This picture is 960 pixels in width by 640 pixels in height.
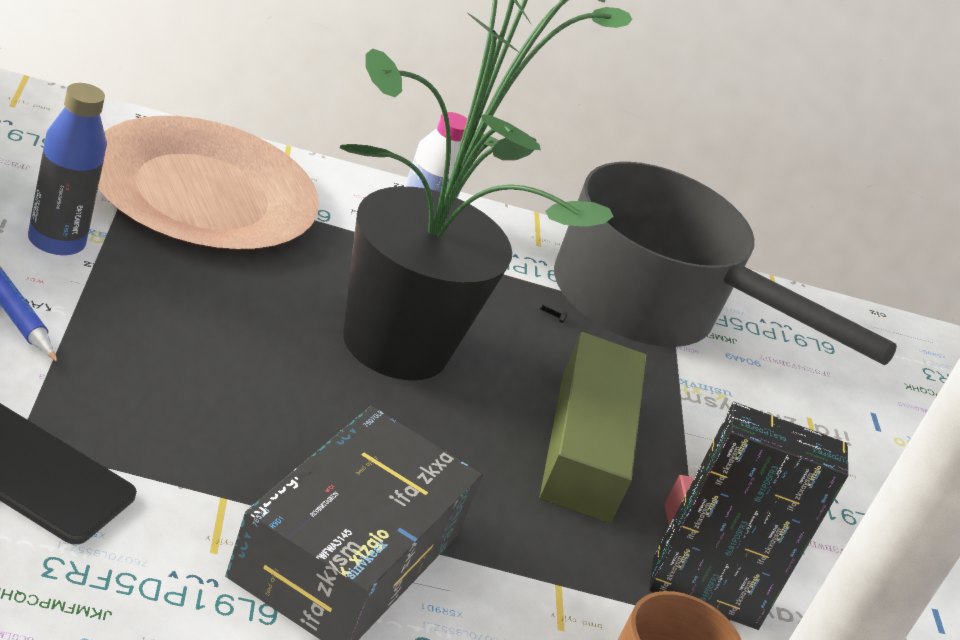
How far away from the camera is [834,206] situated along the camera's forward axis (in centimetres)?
195.3

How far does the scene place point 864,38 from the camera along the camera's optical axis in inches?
71.95

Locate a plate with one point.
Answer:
(206, 182)

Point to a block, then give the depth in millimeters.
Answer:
[595, 428], 1323 millimeters

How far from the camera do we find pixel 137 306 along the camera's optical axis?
134.9 cm

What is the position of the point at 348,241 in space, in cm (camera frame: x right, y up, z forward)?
(-12.1, 7.2, 152.1)

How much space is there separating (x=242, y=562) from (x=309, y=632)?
66mm

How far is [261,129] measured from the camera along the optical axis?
189.1 cm

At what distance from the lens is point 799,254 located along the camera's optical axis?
199.2 centimetres

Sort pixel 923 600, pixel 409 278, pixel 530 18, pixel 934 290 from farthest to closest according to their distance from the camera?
pixel 934 290 → pixel 530 18 → pixel 409 278 → pixel 923 600

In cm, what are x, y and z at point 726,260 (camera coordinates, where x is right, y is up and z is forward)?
(23.9, 5.8, 160.6)

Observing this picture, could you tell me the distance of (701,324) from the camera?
5.076 ft

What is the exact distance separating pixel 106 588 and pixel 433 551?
236 mm

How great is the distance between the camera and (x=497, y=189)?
1.29m

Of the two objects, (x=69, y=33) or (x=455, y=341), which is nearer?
(x=455, y=341)

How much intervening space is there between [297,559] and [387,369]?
0.30m

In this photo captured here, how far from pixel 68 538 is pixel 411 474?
24.1cm

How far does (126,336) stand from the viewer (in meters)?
1.31

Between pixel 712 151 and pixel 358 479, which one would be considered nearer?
pixel 358 479
